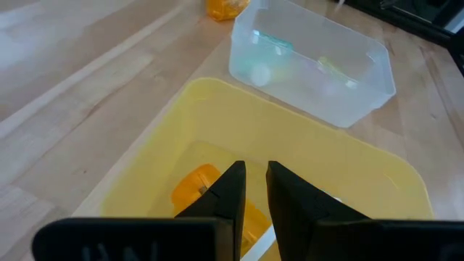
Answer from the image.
Quick one: depth of the yellow bin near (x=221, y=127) (inches)? Format: JSON Answer: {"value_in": 8.4}
Should you shift left or right to be lined up with the yellow bin? Format: JSON Answer: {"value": "left"}
